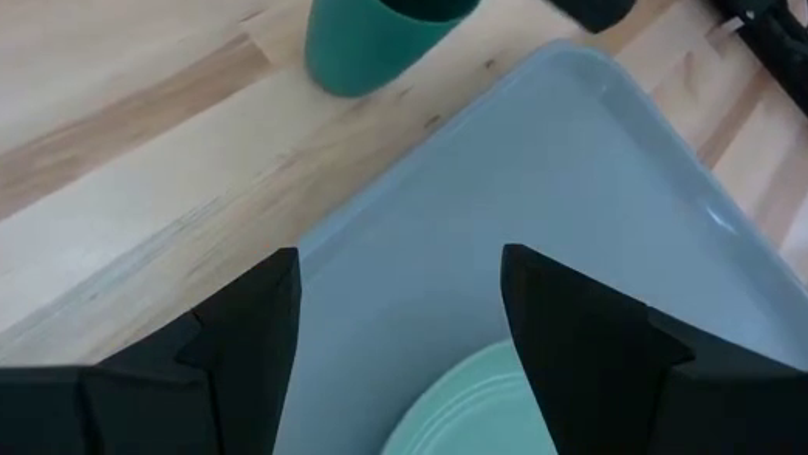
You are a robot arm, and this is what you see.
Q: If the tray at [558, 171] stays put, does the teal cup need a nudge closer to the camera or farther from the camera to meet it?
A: farther
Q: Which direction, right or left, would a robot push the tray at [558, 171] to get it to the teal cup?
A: left
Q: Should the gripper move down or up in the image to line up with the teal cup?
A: up
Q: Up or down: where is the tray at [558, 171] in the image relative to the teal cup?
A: down
